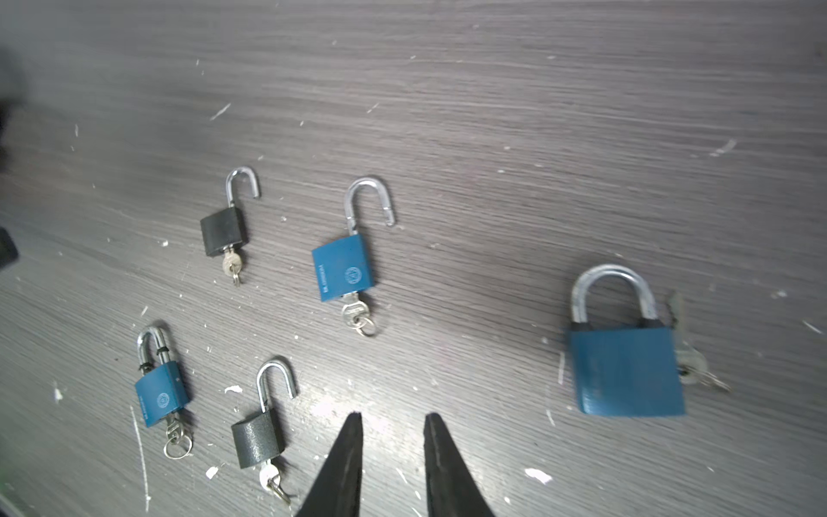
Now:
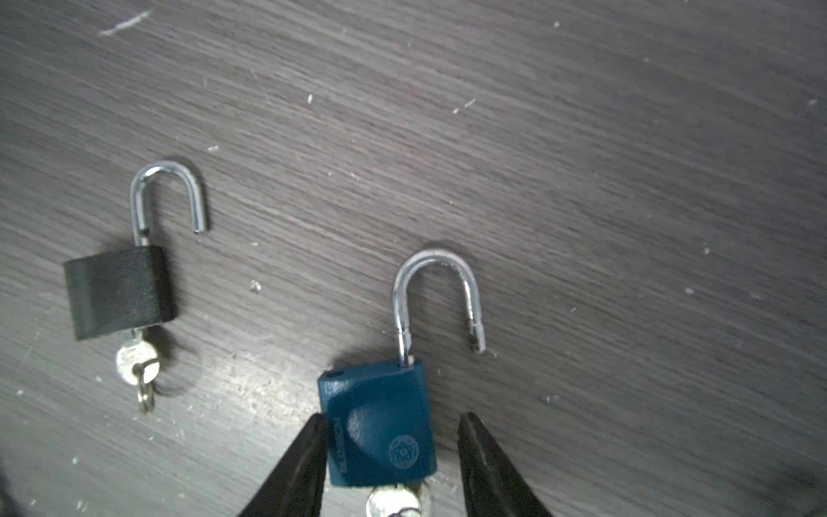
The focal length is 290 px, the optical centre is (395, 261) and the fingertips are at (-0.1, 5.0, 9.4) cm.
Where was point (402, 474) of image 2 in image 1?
[353, 286]
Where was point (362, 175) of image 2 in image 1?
[328, 153]
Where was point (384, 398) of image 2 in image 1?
[341, 250]
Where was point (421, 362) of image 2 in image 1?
[361, 234]
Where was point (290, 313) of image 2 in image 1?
[300, 228]
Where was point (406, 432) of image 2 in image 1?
[354, 265]
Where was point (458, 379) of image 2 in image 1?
[385, 245]
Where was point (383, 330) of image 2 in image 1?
[344, 227]
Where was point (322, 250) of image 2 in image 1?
[313, 194]
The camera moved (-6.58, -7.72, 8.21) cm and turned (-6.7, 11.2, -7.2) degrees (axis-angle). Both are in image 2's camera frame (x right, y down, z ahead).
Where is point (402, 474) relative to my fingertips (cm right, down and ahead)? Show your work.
Same point in image 1: (353, 286)
Lens distortion: small
Without the rotation = (353, 286) rotated by (6.7, -11.2, 7.2) degrees = (292, 243)
Parallax in y = 243 - 474 = -231 px
Pixels from centre = 243 - 261 = -18 px
Depth = (focal length · move down - pixels from centre · move ahead) / parallax = (290 · (-7.72) - (-18) · 8.21) / (-231) = (-2238.8 - (-147.78)) / (-231) = -2091.02 / (-231) = 9.1 cm
Right of the camera ≈ 0.2 cm
Down from the camera ≈ 6.2 cm
Offset = (right, down, depth) - fingertips = (0.2, 6.2, 9.1) - (-0.1, 5.0, 9.4) = (0.3, 1.2, -0.3) cm
Is that point where the fingertips would close? yes
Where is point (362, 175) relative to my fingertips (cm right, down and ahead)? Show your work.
Same point in image 1: (328, 153)
Lens distortion: small
Without the rotation = (328, 153) rotated by (6.7, -11.2, 7.2) degrees = (278, 91)
Parallax in x = 278 - 362 = -84 px
Pixels from centre = 278 - 395 = -117 px
Depth = (focal length · move right - pixels from centre · move ahead) / parallax = (290 · (-6.58) - (-117) · 8.21) / (-84) = (-1908.2 - (-960.57)) / (-84) = -947.63 / (-84) = 11.3 cm
Right of the camera ≈ -1.3 cm
Down from the camera ≈ -3.2 cm
Offset = (right, down, depth) - fingertips = (-1.3, -3.2, 11.3) - (-0.1, 5.0, 9.4) = (-1.2, -8.2, 1.9) cm
Is that point where the fingertips would close? no
